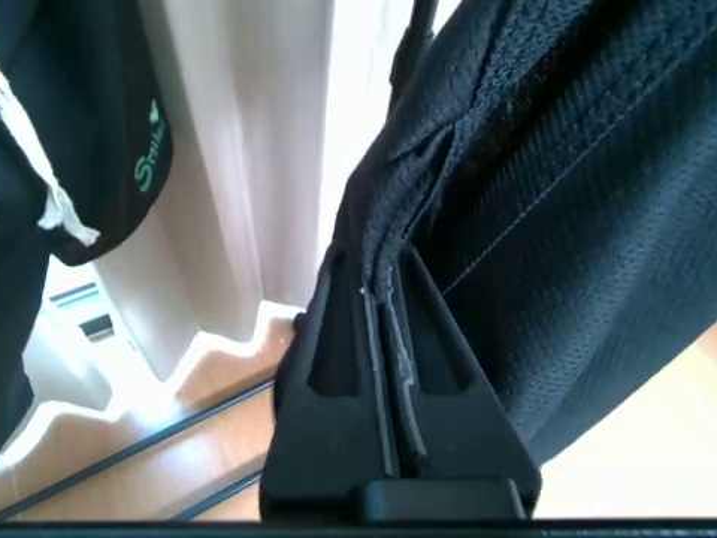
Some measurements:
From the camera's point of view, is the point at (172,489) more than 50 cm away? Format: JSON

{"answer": true}

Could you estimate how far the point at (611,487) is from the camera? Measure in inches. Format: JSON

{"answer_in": 41}

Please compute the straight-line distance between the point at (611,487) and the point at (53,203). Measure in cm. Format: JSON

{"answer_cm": 114}

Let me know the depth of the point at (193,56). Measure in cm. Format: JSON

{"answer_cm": 50}

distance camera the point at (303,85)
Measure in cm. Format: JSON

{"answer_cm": 63}

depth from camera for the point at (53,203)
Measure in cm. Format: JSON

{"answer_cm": 31}

